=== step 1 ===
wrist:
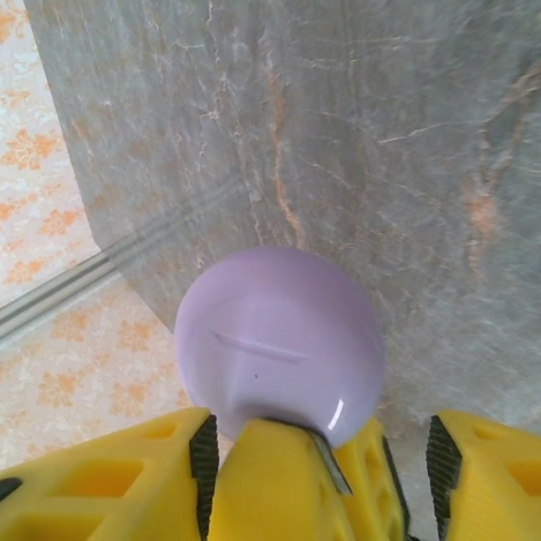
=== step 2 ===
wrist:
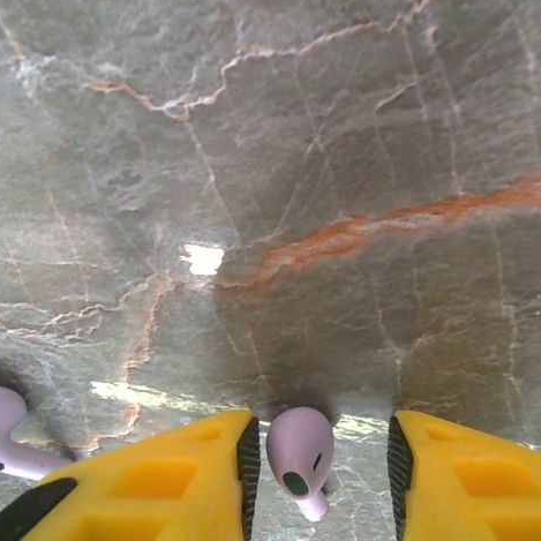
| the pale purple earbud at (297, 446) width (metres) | 0.012 |
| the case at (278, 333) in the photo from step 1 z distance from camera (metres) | 0.096 |
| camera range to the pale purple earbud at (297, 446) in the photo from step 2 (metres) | 0.080 |
